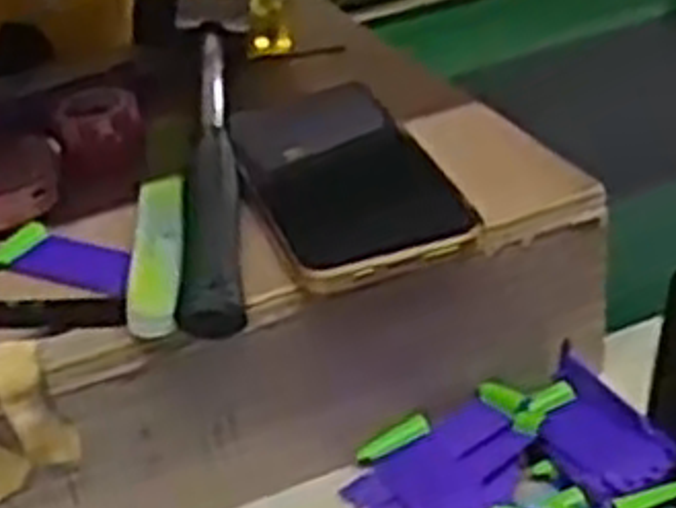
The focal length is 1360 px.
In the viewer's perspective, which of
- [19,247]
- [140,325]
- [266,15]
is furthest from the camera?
[266,15]

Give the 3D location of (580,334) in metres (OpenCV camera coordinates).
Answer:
(0.101, 0.033, 0.572)

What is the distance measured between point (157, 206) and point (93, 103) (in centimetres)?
7.7

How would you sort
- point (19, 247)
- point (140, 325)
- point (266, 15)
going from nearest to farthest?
point (140, 325)
point (19, 247)
point (266, 15)

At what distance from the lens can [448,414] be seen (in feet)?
1.822

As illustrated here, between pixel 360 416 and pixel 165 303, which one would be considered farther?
pixel 360 416

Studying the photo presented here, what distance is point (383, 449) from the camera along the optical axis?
54.6 centimetres

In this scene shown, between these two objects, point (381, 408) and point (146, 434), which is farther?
point (381, 408)

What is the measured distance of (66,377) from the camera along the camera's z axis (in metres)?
0.471

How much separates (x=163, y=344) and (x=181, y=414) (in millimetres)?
42

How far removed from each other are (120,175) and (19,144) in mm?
46

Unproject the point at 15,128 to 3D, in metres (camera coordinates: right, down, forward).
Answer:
(-0.139, -0.054, 0.577)

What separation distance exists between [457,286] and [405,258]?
47mm

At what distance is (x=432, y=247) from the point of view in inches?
19.62

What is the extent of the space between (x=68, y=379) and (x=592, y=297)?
223 millimetres

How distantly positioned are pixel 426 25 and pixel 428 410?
669mm

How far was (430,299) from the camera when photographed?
0.537 m

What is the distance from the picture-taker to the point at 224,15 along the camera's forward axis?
65.7 cm

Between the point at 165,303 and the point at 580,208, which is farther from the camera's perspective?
the point at 580,208

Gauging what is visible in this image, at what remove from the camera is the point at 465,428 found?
542mm

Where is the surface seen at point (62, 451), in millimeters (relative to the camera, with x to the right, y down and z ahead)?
(-99, 71, 481)

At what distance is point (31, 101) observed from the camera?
23.31 inches

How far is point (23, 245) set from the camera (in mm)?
531
